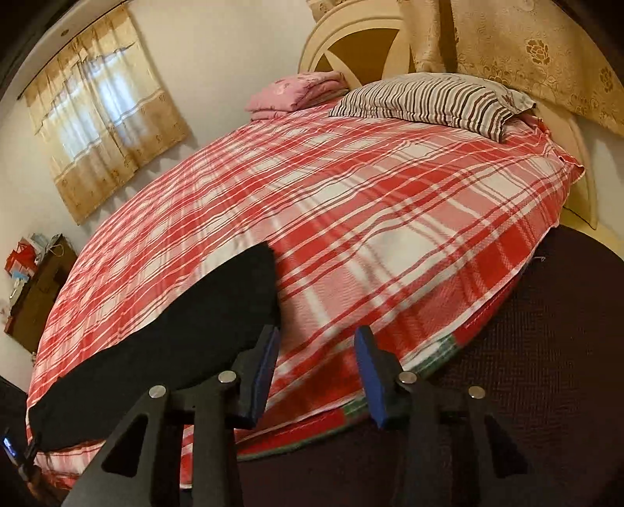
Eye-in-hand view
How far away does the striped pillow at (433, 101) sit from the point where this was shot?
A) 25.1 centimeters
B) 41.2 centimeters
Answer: B)
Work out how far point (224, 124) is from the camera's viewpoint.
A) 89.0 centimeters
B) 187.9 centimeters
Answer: B)
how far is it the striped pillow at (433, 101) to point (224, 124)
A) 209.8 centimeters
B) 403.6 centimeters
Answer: A)
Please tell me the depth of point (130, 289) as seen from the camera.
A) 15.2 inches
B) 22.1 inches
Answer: A)
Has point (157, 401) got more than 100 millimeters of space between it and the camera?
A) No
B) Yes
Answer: A)
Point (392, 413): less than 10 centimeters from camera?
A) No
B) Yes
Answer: B)
